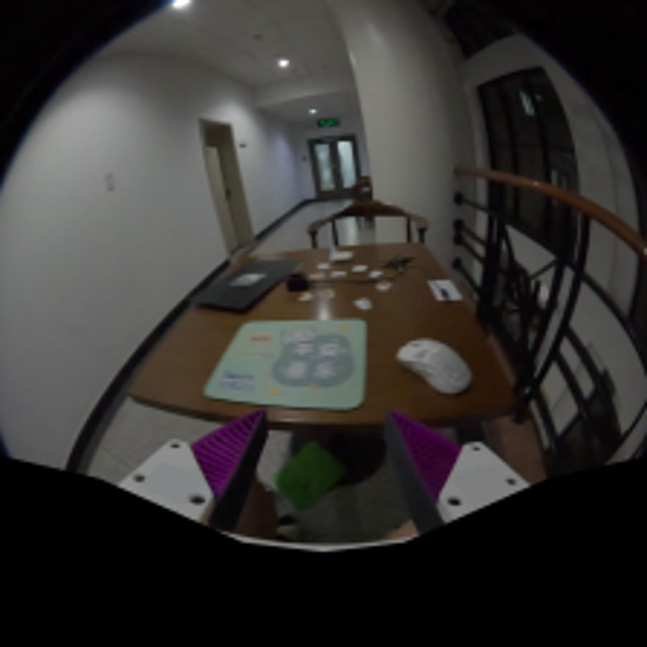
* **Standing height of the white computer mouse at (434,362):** 4 centimetres
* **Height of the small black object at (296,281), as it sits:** 3 centimetres
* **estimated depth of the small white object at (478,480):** 7 centimetres
